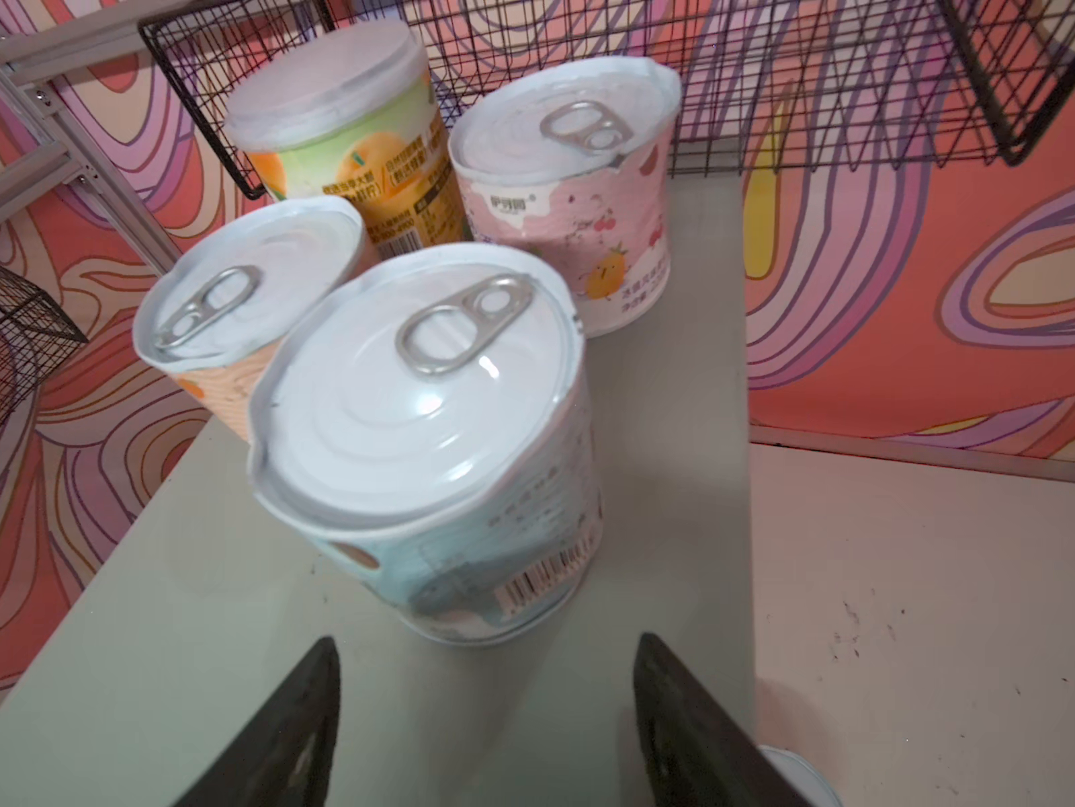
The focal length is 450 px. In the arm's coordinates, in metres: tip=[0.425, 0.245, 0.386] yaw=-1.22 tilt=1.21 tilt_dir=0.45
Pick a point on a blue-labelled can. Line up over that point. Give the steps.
Blue-labelled can: pixel (424, 448)
Spot straight below the gripper: (497, 687)
Offset right in the picture ≈ 0.001 m
Offset up in the picture ≈ 0.023 m
Picture right, in the arm's axes = (cos(yaw), sin(yaw)) = (cos(-1.22), sin(-1.22)) = (0.344, -0.939)
Picture up, in the arm's axes = (-sin(yaw), cos(yaw)) = (0.939, 0.344)
Move = offset right × picture right + offset up × picture up = 0.001 × (0.344, -0.939) + 0.023 × (0.939, 0.344) = (0.022, 0.007) m
Target = tip + move = (0.425, 0.245) + (0.022, 0.007) = (0.447, 0.252) m
Distance to move = √(0.022² + 0.007²) = 0.023 m
Lined up to begin with (within 0.02 m)? 0.023 ≥ 0.02, so no
